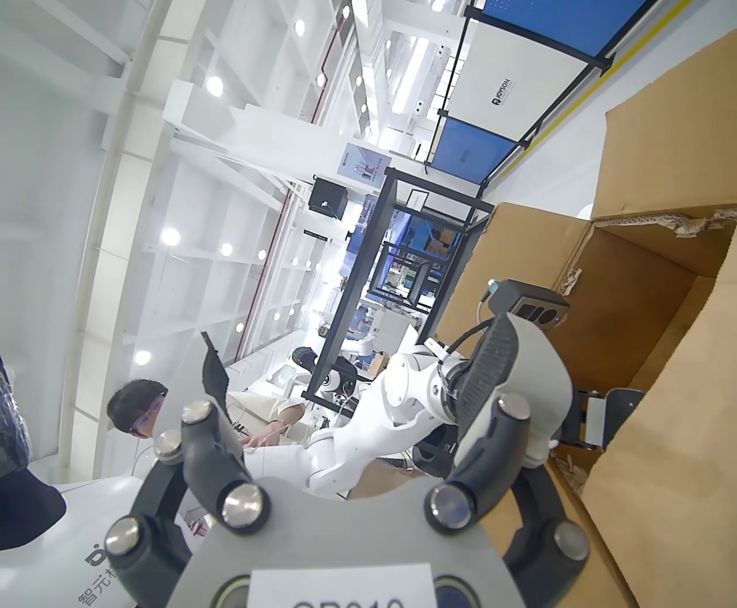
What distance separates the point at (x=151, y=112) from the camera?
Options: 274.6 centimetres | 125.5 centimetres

274.6 centimetres

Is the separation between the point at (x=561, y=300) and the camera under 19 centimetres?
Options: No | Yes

No

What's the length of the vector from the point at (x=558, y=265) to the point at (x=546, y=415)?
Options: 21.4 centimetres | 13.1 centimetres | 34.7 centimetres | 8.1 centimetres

34.7 centimetres

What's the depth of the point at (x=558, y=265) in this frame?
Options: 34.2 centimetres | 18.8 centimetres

34.2 centimetres

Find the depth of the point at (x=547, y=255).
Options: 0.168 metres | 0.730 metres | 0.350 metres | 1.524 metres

0.350 metres

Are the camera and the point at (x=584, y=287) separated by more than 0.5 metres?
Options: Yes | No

No

